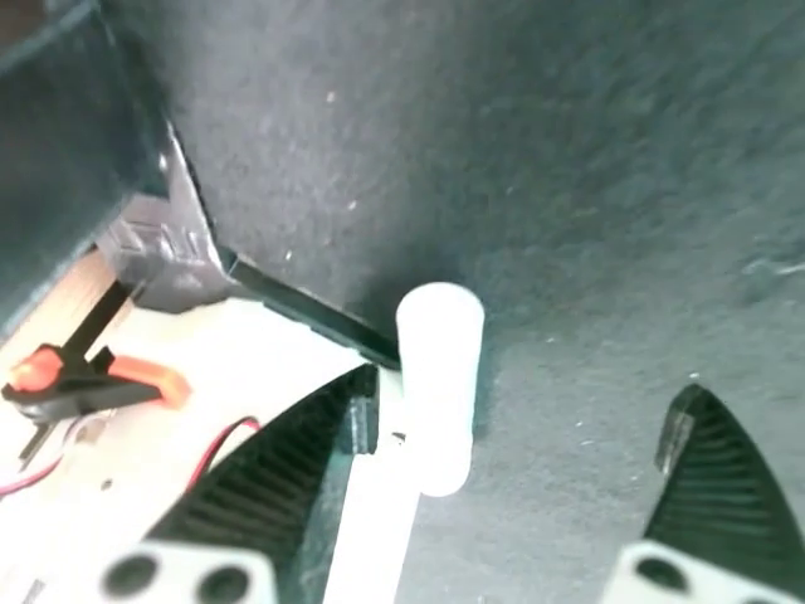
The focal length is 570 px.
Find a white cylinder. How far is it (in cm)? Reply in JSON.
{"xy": [439, 379], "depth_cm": 14.2}
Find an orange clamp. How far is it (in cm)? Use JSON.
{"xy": [94, 379], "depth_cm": 15.6}
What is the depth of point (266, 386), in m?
0.158
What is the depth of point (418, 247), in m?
0.126
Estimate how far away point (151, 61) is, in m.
0.105
